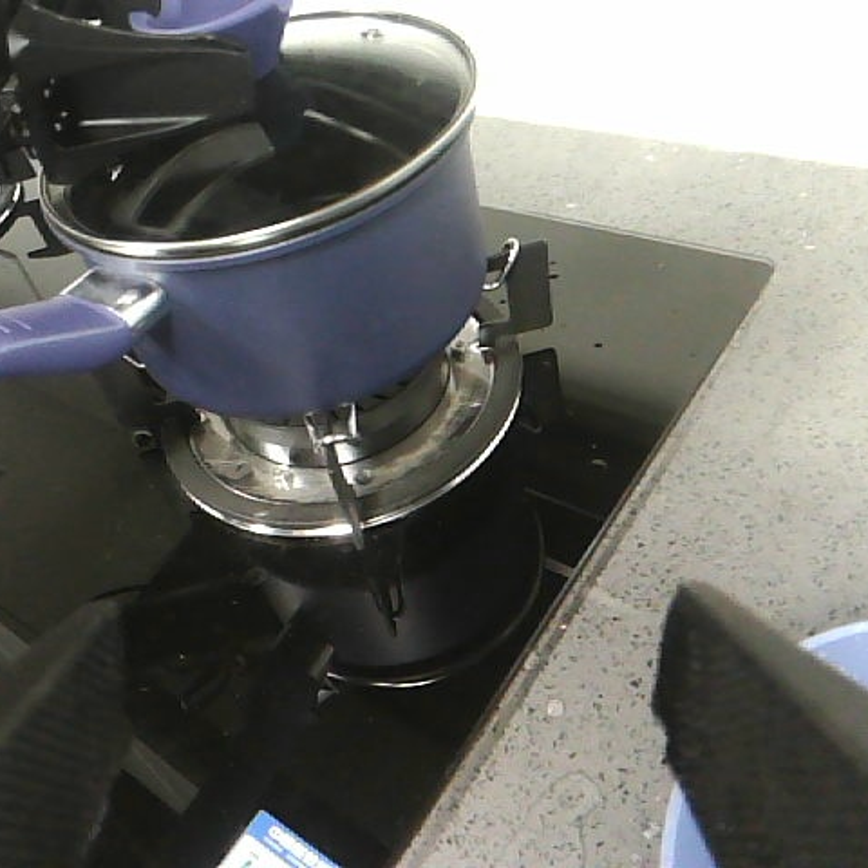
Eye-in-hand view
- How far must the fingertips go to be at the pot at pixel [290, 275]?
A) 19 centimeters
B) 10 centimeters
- A)
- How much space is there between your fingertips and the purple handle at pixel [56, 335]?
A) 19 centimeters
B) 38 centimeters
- A)
